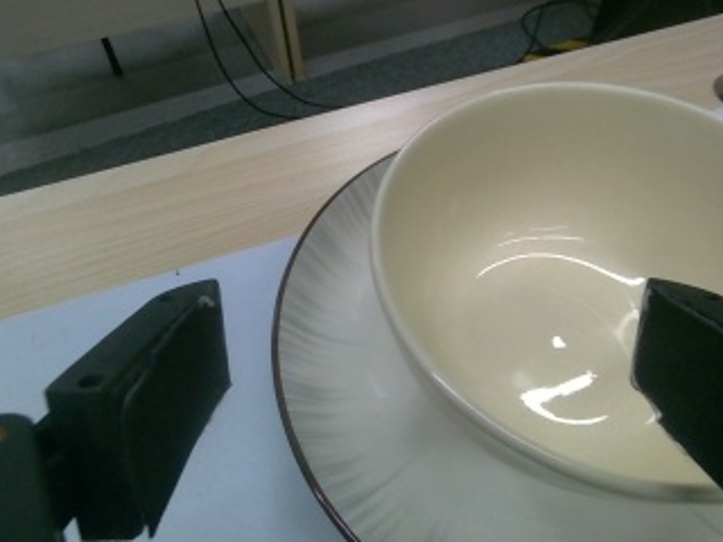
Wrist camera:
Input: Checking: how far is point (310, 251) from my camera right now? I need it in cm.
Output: 17.5
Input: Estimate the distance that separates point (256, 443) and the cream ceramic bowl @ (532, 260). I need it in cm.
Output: 12.4
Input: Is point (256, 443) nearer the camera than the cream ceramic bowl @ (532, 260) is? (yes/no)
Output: yes
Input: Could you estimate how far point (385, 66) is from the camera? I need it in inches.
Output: 56.2
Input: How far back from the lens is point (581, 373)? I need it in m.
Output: 0.168
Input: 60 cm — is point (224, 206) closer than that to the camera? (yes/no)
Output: yes
